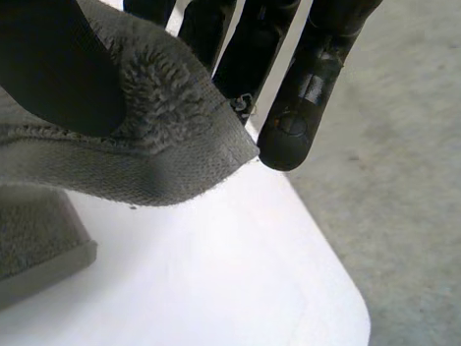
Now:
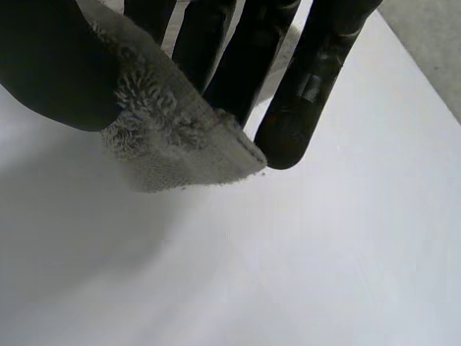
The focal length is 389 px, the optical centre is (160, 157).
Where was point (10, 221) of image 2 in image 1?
out of view
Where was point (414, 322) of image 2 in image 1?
out of view
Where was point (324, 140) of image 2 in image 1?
[161, 273]
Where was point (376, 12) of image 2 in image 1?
[247, 120]
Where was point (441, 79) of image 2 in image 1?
[303, 187]
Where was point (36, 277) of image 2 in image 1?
out of view
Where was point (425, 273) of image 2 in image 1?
out of view
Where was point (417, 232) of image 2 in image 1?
out of view
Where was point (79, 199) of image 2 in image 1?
out of view
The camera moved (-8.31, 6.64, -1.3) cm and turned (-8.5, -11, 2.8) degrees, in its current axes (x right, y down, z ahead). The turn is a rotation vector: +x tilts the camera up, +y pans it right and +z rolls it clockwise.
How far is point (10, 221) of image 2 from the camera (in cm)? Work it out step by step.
In image 1: out of view, so can't triangulate
Estimated depth ≈ 18.9 cm
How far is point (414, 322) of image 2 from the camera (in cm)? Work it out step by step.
In image 1: out of view, so can't triangulate
Estimated depth ≈ 33.1 cm
